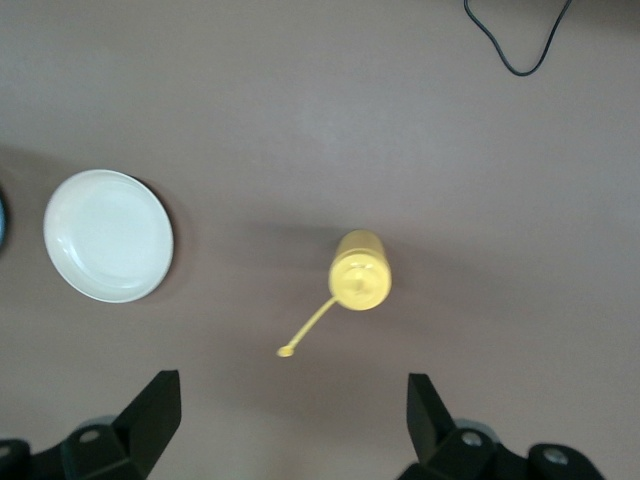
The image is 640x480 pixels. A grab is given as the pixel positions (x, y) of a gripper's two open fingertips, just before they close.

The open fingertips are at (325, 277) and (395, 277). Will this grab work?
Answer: Yes

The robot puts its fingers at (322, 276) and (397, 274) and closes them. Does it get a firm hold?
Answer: Yes

